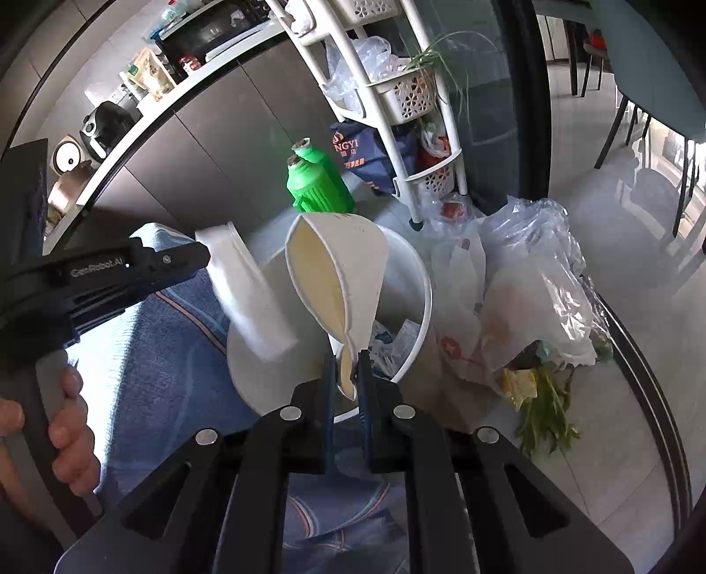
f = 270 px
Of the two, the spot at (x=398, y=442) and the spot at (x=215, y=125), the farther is the spot at (x=215, y=125).
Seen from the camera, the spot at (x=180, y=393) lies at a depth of 18.6 cm.
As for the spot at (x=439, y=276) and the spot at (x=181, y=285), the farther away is the spot at (x=439, y=276).
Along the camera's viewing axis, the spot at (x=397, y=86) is 47.6 cm out.
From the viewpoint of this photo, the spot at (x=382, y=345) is 32.9 cm away.
